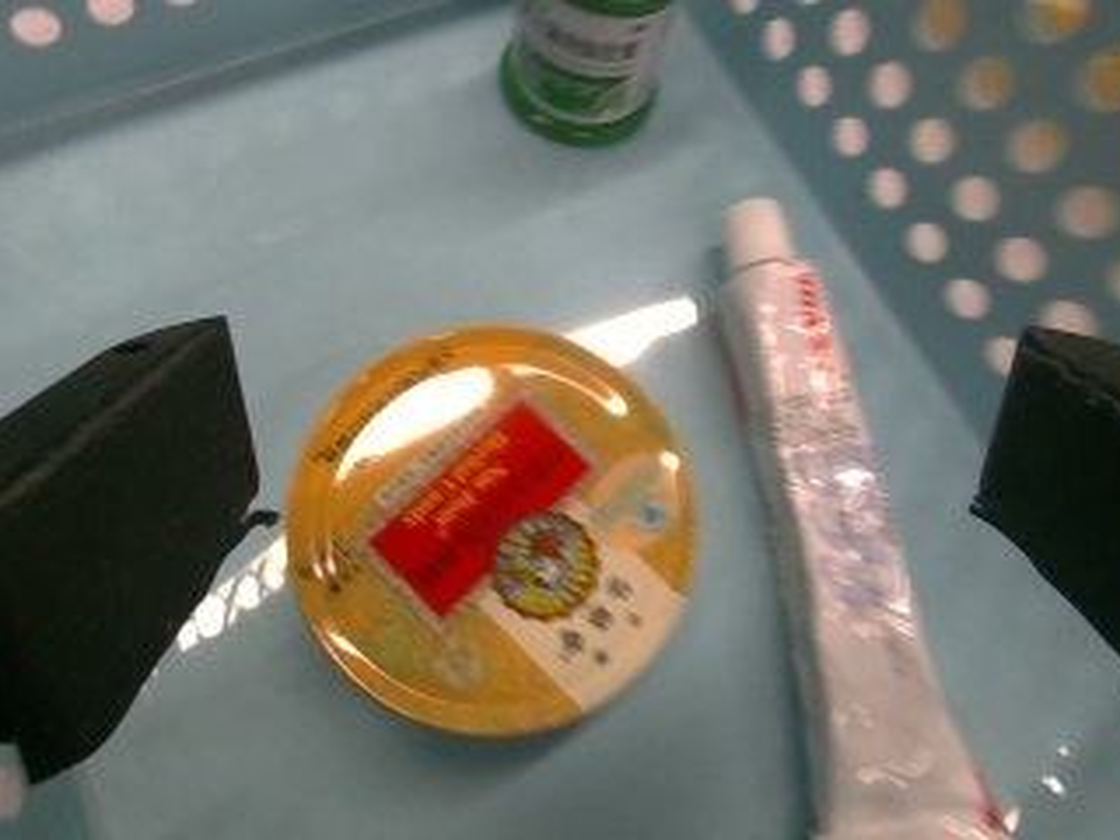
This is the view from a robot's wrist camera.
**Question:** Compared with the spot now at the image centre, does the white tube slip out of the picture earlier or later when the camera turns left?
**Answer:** Earlier.

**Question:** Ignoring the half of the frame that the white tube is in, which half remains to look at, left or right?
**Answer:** Left.

